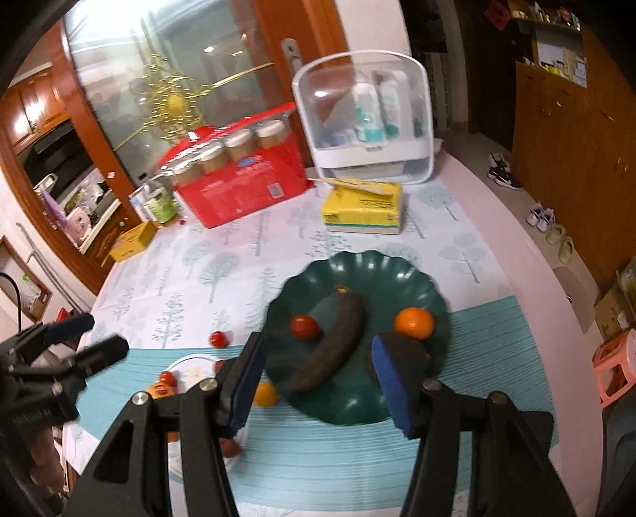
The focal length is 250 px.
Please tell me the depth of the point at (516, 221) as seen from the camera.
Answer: 342 millimetres
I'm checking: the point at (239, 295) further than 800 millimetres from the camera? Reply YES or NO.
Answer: NO
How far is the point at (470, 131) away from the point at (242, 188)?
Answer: 3103 millimetres
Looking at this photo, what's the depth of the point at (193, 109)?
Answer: 495 millimetres
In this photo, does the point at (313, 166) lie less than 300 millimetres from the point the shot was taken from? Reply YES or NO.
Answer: NO
